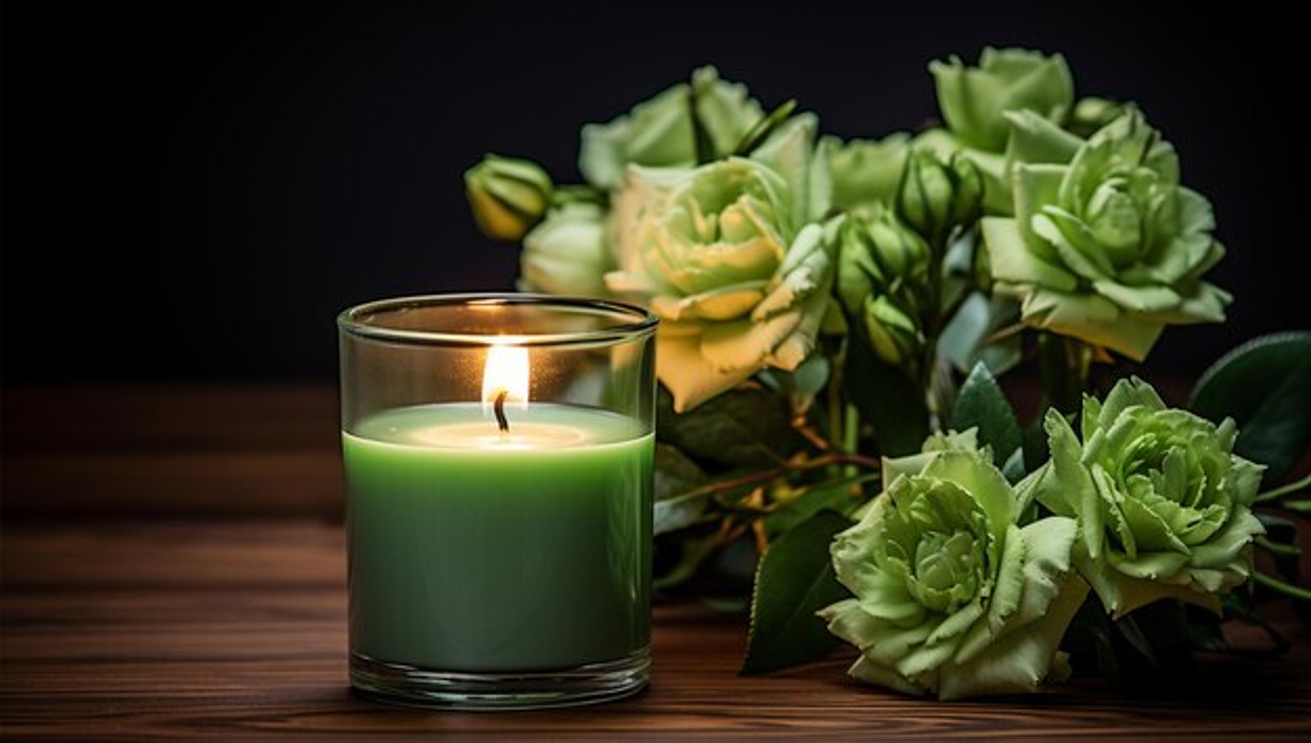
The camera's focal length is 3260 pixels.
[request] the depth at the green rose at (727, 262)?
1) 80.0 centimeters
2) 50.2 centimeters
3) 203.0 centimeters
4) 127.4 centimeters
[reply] 1)
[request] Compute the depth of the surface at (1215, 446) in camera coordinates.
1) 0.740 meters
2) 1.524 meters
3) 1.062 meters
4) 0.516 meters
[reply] 1)
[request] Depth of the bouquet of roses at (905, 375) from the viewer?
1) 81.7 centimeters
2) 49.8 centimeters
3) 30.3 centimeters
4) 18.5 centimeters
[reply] 1)
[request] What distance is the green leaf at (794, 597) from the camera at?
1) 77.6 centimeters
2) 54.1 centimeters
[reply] 1)
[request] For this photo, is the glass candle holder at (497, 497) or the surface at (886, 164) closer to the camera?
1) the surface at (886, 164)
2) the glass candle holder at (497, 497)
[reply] 2)
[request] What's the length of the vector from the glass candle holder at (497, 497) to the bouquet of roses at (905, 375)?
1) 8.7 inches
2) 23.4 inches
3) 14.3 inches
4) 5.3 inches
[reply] 4)
